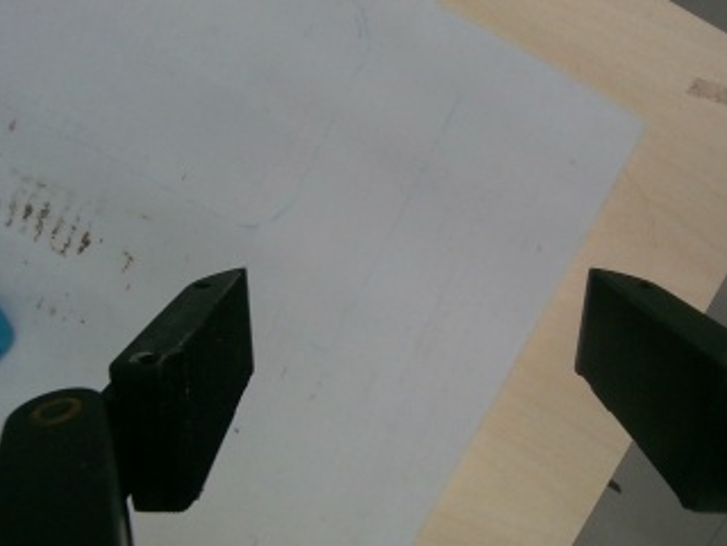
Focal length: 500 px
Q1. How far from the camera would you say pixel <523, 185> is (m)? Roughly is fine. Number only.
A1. 0.35

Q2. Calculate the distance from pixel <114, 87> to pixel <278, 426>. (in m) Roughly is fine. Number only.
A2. 0.27

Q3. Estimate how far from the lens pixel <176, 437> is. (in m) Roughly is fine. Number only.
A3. 0.07

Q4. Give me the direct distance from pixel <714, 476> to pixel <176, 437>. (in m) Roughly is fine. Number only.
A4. 0.08

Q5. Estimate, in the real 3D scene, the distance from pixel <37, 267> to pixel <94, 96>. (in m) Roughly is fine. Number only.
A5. 0.13

